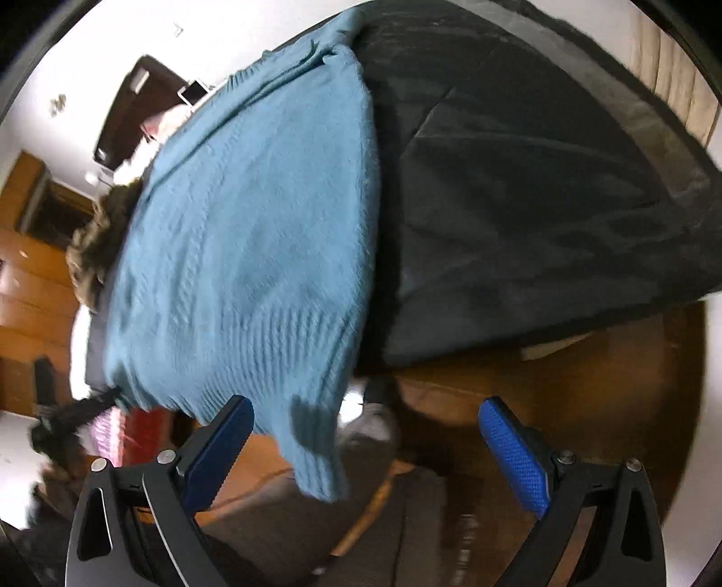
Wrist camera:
What is the depth value of the spot at pixel (171, 455) in cm?
6.5 centimeters.
I'd like the distance from the camera to the spot at pixel (289, 433). Measure in cm.
12.0 centimeters.
Identify whichever of the spot at pixel (149, 422) and the spot at pixel (147, 337) lies farther from the camera.
The spot at pixel (149, 422).
What is the distance between the camera and the spot at pixel (435, 356) in cm?
11.6 centimeters.
I need to know which of the spot at pixel (550, 240) and the spot at pixel (345, 209) is farther from the camera.
The spot at pixel (345, 209).
